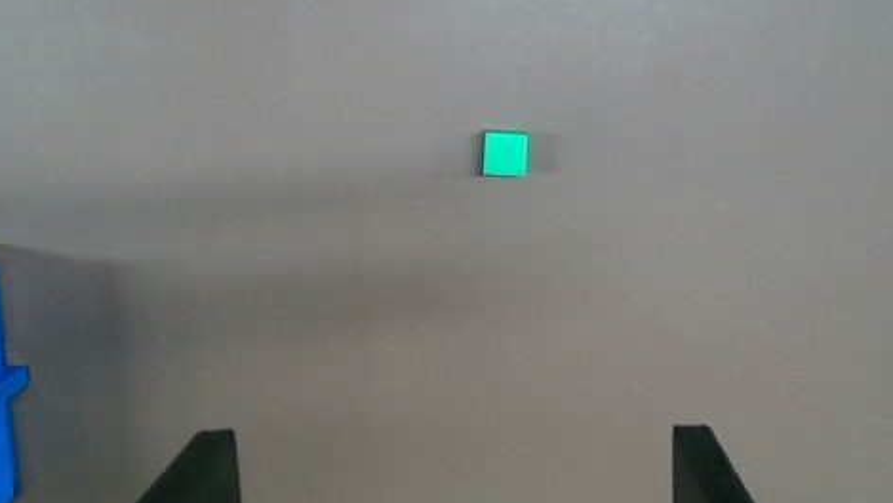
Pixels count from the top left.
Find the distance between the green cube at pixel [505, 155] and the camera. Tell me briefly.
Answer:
Maybe 60.7 cm.
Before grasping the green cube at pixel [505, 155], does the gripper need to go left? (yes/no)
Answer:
no
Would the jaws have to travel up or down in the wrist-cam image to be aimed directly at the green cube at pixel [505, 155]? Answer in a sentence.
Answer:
It has to go up to point at the green cube at pixel [505, 155].
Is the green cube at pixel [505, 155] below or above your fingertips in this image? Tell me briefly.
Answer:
The green cube at pixel [505, 155] appears above the fingertips in the image.
